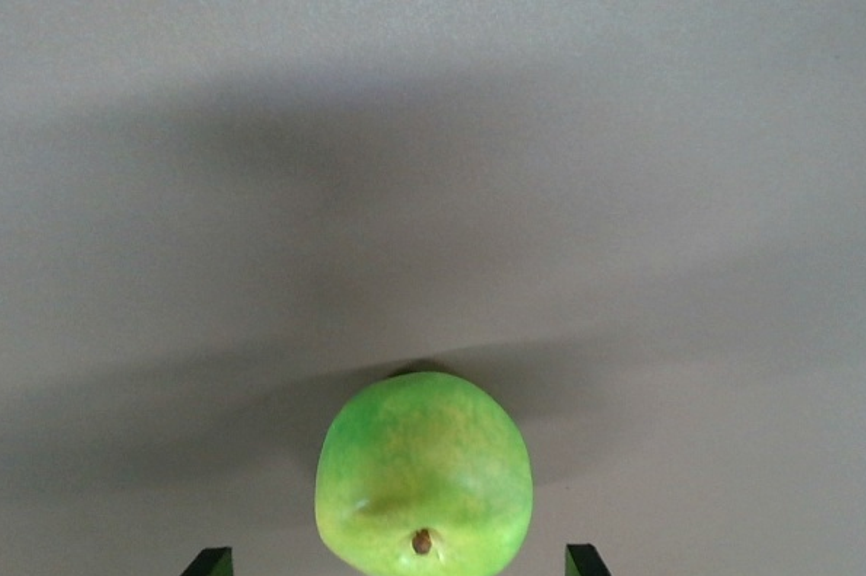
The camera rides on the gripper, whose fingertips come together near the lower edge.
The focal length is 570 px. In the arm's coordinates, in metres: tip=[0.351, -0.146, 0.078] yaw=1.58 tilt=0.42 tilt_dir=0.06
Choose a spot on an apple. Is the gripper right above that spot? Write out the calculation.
Apple: pixel (424, 483)
Spot straight below the gripper: (400, 505)
Gap right in the image ≈ 0.007 m
Gap up in the image ≈ 0.007 m
Image right, in the arm's axes = (cos(yaw), sin(yaw)) = (cos(1.58), sin(1.58)) = (-0.009, 1.000)
Image up, in the arm's axes = (-sin(yaw), cos(yaw)) = (-1.000, -0.009)
Move = gap right × image right + gap up × image up = 0.007 × (-0.009, 1.000) + 0.007 × (-1.000, -0.009) = (-0.007, 0.007) m
Goal = tip + move = (0.351, -0.146) + (-0.007, 0.007) = (0.344, -0.139) m
Distance to move = √((-0.007)² + 0.007²) = 0.010 m
Lined up (within 0.02 m)? 0.010 < 0.02, so yes
